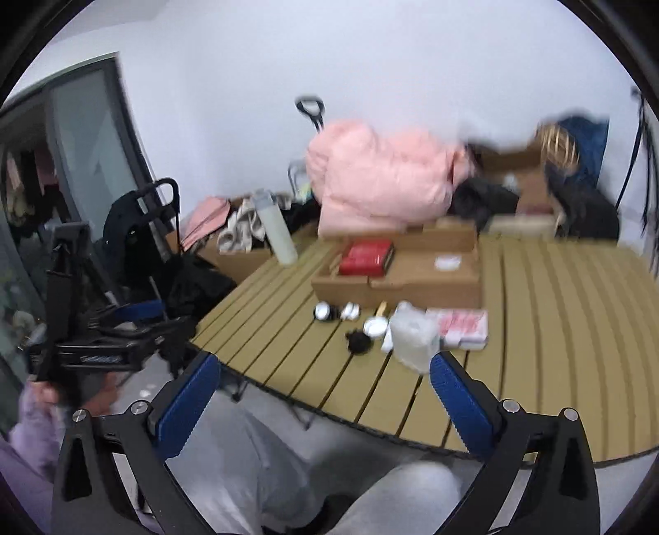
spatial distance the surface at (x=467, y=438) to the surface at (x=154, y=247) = 1.252 meters
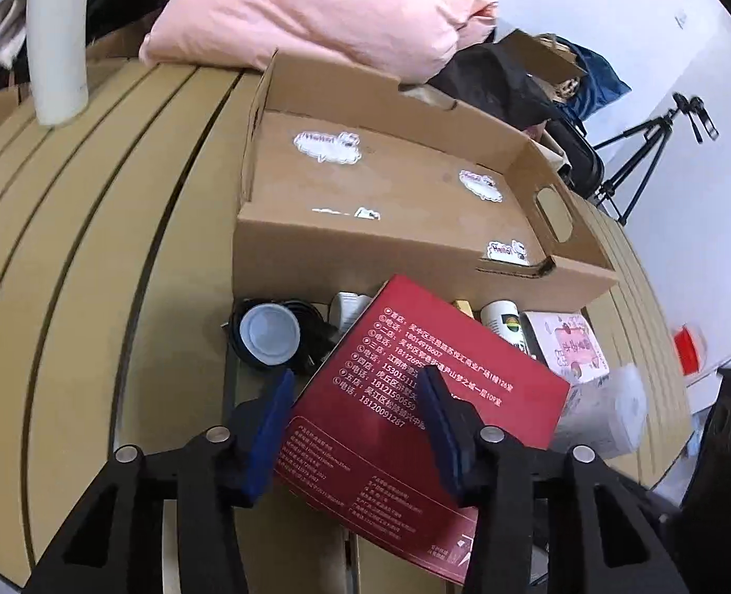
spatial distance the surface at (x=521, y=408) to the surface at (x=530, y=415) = 0.006 meters
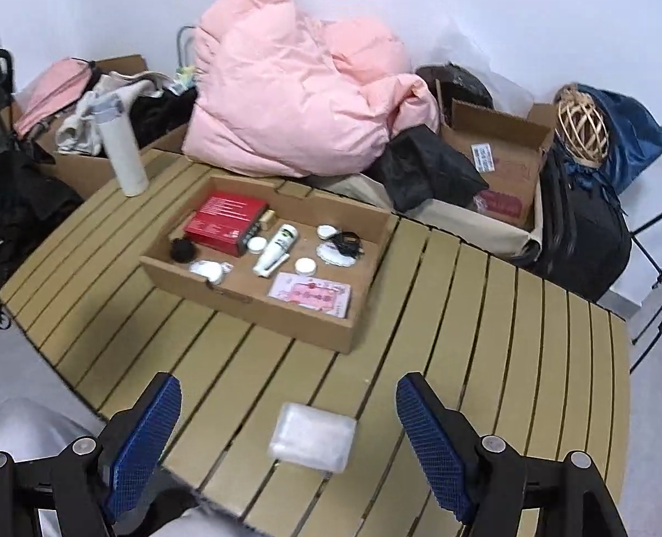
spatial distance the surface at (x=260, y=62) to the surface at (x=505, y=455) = 0.661 meters
